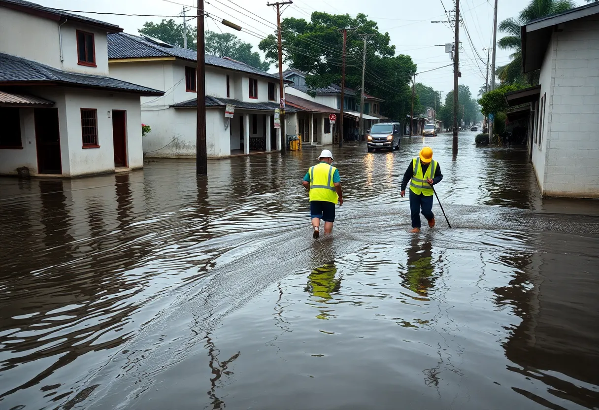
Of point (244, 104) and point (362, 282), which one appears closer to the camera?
point (362, 282)

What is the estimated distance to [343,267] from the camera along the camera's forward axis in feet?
24.1

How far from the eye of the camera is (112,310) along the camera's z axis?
5.67m

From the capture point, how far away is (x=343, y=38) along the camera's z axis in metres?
50.8

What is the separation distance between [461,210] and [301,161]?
16635 millimetres

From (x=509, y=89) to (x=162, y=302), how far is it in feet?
123

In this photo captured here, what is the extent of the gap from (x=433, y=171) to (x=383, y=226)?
151 cm

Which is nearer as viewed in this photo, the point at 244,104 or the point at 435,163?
the point at 435,163

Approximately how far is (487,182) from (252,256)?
476 inches

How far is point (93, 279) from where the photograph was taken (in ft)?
22.4

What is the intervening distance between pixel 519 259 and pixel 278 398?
205 inches

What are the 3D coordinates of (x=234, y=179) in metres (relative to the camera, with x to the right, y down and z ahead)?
(-2.38, -0.94, 19.42)

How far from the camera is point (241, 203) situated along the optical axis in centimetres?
1338

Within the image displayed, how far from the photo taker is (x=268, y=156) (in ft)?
108

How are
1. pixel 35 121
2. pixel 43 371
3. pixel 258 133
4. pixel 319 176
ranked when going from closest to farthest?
pixel 43 371 → pixel 319 176 → pixel 35 121 → pixel 258 133

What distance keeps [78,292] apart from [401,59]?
66000mm

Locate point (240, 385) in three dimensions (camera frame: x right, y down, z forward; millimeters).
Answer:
(-449, 1365, 4031)

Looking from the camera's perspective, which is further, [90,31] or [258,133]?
[258,133]

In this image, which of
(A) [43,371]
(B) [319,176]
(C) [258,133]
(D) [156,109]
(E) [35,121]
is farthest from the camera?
(C) [258,133]

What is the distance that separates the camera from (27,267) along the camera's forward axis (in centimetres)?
744

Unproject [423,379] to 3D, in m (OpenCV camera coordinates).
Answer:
(0.96, 1.34, 4.11)

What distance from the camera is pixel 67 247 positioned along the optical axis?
8594 mm

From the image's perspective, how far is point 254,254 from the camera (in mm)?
8172
